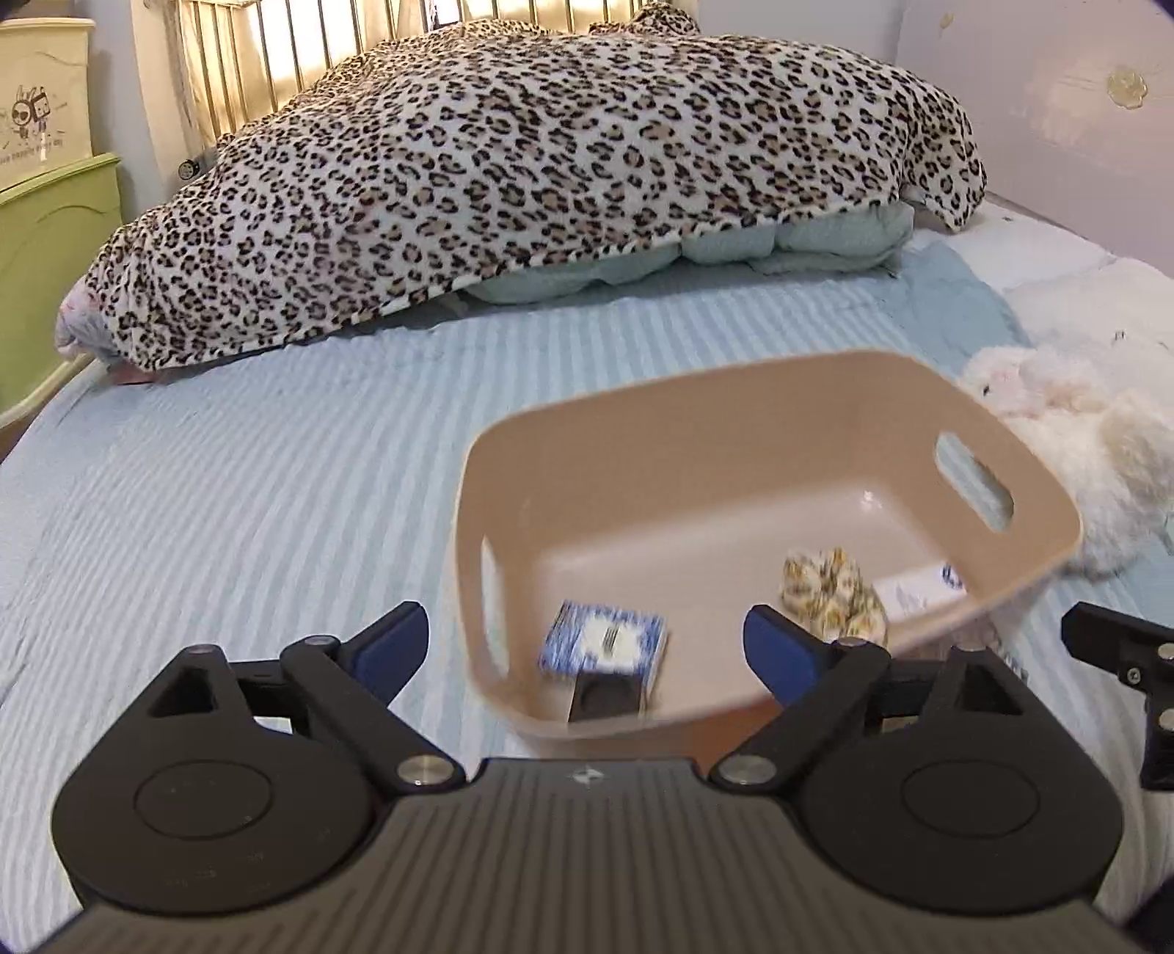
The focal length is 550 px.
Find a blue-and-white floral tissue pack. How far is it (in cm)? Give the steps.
Pixel: (602, 646)
Edge pixels: (549, 631), (660, 657)
Size in the image = √((660 − 549)² + (657 − 631)²) = 114 px
Actual size ≈ 6.4 cm
Distance from the camera = focal length × actual size / size in the image = 550 × 6.4 / 114 = 30.9 cm
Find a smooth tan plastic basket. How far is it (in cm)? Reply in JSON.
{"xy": [829, 382], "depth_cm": 33.2}
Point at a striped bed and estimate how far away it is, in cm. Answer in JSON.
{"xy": [219, 500], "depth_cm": 43.6}
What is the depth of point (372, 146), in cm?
56.4
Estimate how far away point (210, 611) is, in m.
0.336
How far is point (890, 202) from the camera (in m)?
0.648
